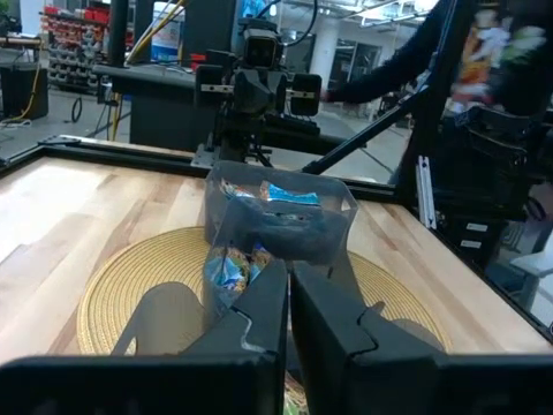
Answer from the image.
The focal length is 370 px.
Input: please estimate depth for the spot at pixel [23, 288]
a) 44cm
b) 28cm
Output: b
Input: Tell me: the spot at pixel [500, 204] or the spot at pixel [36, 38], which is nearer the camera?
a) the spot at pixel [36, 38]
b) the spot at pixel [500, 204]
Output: b
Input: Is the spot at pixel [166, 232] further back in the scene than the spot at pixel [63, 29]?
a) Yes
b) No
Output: b
